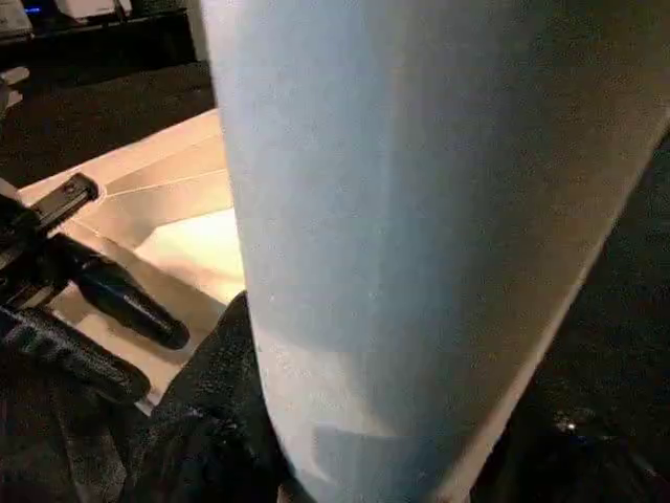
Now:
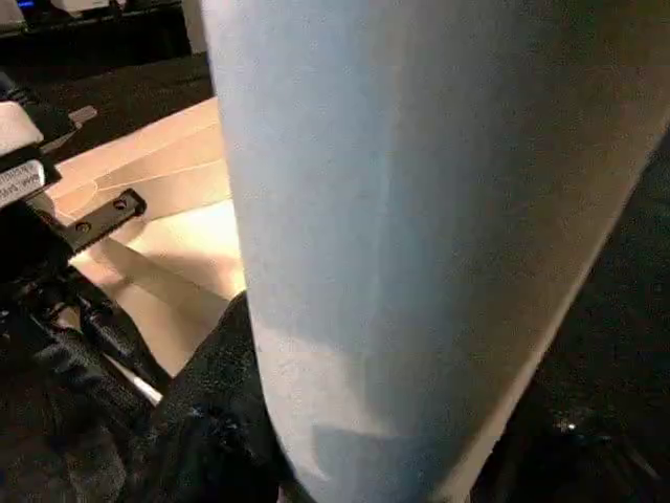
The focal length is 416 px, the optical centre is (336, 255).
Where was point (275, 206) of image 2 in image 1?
moved
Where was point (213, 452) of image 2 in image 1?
on the gripper
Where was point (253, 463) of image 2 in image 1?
on the gripper
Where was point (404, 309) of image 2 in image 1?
moved
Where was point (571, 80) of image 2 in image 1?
on the gripper
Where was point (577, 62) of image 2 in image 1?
on the gripper
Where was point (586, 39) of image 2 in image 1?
on the gripper
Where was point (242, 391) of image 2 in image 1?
on the gripper
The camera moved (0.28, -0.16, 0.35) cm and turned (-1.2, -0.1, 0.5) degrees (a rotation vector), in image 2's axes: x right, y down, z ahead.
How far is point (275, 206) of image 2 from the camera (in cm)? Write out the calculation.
Match in image 1: it moved, so can't triangulate
Estimated depth ≈ 4.9 cm
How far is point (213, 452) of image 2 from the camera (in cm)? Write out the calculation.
Match in image 1: it moves with the camera, so can't triangulate
Estimated depth ≈ 6.2 cm
